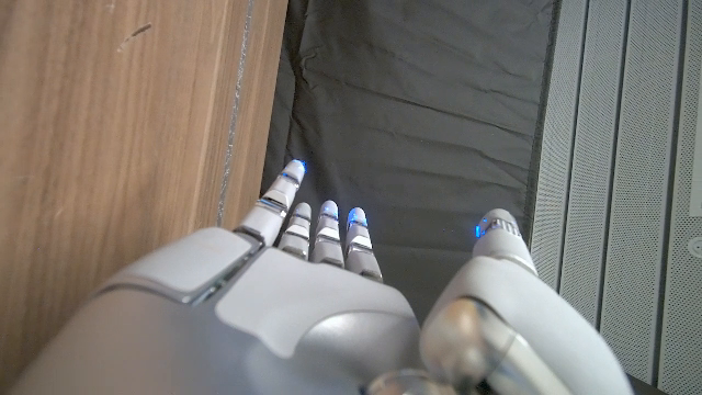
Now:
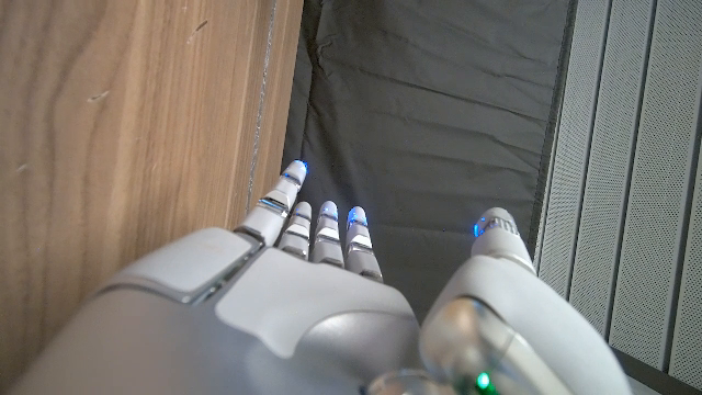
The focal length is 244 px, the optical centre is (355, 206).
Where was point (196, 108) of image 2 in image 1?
[136, 129]
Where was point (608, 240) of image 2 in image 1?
[593, 253]
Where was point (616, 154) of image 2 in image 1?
[597, 167]
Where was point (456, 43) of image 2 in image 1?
[443, 58]
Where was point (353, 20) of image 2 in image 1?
[338, 32]
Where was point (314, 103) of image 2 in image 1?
[297, 117]
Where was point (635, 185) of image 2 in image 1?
[617, 197]
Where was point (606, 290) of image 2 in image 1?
[593, 302]
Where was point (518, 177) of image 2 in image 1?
[507, 192]
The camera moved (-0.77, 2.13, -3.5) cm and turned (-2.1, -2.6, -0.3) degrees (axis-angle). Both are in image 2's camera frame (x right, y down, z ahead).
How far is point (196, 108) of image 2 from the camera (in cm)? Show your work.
Same point in image 1: (136, 129)
Lens distortion: small, but non-square pixels can throw off triangulation
Depth ≈ 20.6 cm
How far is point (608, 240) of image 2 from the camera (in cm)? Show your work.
Same point in image 1: (593, 253)
Lens distortion: small
Corrected for the turn = (593, 253) rotated by (2.1, 2.6, 0.3) degrees = (614, 247)
Shift in y = 247 - 240 = 7 px, too small to triangulate
Depth ≈ 118.0 cm
